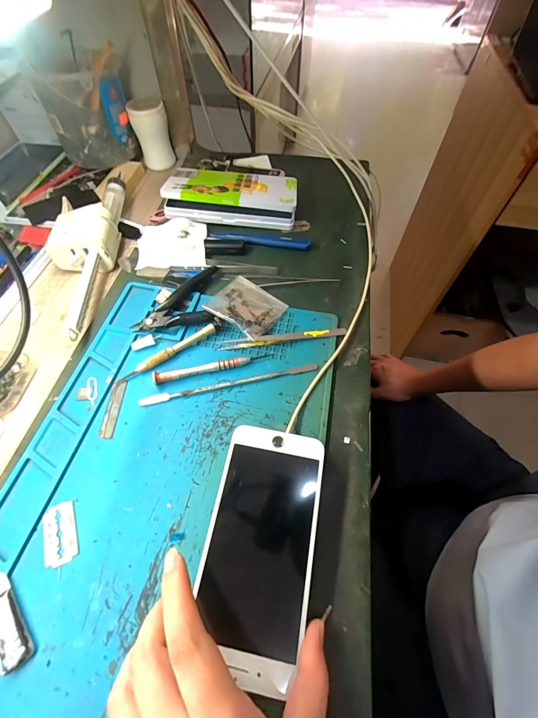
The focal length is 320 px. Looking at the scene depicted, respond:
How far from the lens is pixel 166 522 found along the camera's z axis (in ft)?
0.796

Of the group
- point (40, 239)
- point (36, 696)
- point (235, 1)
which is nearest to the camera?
point (36, 696)

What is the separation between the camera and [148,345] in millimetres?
326

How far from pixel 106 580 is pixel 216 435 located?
0.410ft

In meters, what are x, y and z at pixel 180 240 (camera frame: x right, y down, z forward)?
(-0.114, -0.152, 0.406)

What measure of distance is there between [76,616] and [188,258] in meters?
0.344

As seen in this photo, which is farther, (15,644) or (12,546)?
(12,546)

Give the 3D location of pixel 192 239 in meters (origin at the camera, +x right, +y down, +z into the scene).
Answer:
(-0.097, -0.151, 0.401)

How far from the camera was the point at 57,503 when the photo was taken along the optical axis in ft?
0.816

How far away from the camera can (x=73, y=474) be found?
10.26 inches

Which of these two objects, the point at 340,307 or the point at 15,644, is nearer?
the point at 15,644

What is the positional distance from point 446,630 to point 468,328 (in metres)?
0.937

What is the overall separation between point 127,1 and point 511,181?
2.282 ft

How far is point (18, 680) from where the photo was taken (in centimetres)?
19.5

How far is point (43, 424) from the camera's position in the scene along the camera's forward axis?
0.923 ft

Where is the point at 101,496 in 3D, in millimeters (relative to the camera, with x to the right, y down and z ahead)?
(-133, 109, 252)

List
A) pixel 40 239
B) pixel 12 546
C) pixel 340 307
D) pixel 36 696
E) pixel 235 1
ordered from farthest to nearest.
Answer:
pixel 235 1 → pixel 40 239 → pixel 340 307 → pixel 12 546 → pixel 36 696

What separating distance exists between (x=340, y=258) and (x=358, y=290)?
0.192 feet

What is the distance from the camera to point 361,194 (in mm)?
448

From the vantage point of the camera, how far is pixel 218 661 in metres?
0.156

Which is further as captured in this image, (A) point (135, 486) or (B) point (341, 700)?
(A) point (135, 486)

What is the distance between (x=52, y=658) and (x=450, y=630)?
1.104ft

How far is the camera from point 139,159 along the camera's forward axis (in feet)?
1.683
